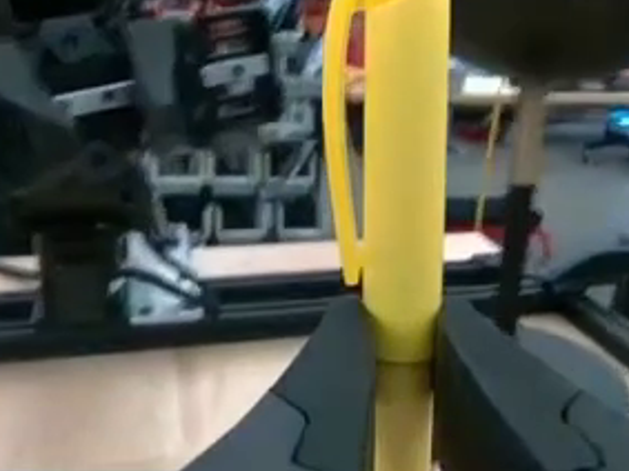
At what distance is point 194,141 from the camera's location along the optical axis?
30.6cm

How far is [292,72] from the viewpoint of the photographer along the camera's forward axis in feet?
6.595

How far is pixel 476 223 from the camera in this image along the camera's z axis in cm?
229.0

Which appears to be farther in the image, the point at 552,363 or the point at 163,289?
the point at 163,289

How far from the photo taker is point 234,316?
50.2 centimetres

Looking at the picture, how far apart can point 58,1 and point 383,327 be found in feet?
0.872

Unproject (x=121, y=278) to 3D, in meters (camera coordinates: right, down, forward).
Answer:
(-0.131, 0.029, 0.490)

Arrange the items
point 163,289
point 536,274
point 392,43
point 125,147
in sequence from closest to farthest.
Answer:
1. point 392,43
2. point 125,147
3. point 163,289
4. point 536,274

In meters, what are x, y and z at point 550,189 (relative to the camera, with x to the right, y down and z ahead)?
(1.207, -0.237, 3.625)

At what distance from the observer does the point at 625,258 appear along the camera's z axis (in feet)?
1.863

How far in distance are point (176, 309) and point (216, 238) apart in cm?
163.5

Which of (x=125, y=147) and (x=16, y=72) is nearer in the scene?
(x=16, y=72)

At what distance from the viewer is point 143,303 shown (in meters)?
0.497

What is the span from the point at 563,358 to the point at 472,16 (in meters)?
0.233

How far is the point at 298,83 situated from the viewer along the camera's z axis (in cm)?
196.2

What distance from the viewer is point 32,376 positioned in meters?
0.454

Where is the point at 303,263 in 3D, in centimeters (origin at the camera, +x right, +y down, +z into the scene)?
(-0.9, 2.3, 62.1)

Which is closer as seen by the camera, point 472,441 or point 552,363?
point 472,441

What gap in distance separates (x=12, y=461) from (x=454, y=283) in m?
0.349

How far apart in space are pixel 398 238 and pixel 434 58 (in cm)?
2.3

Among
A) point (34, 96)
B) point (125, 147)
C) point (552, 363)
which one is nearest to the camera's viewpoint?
point (34, 96)

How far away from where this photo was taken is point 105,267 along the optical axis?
476 mm

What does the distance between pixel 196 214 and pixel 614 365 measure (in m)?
1.710
